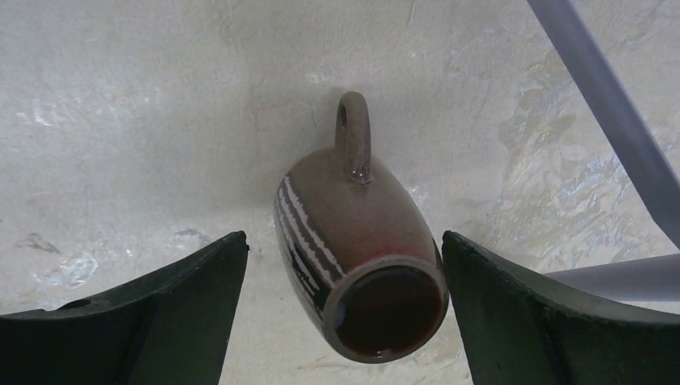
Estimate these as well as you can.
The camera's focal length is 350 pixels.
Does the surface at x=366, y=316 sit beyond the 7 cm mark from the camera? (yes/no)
Yes
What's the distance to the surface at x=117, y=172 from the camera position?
Around 16.0 cm
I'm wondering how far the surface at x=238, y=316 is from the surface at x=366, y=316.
Around 12.0 cm
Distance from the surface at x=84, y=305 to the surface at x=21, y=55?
Around 12.2 cm
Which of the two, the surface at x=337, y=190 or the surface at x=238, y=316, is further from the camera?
The surface at x=238, y=316
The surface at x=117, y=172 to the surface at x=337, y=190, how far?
Around 10.9 cm
